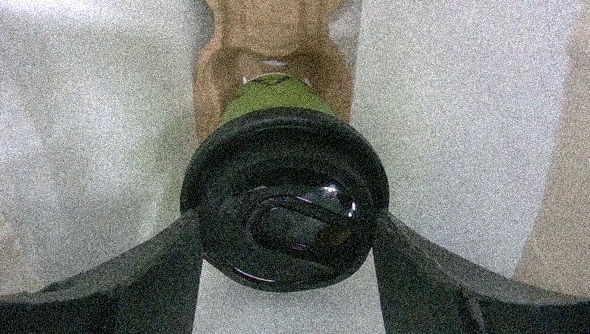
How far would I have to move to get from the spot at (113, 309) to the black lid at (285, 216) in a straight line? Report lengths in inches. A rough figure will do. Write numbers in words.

Three inches

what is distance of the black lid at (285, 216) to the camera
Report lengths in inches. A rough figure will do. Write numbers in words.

Six inches

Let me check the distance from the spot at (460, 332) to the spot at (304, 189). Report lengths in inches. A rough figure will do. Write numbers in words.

Three inches

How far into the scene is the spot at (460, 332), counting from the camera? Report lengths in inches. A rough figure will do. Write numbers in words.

Three inches

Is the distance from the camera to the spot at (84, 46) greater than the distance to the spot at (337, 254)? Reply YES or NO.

YES

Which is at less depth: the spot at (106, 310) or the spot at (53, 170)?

The spot at (106, 310)

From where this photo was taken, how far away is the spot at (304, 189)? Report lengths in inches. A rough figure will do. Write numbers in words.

Five inches

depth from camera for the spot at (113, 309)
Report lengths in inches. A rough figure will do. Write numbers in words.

Three inches

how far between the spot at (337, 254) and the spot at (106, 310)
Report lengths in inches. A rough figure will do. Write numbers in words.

Four inches

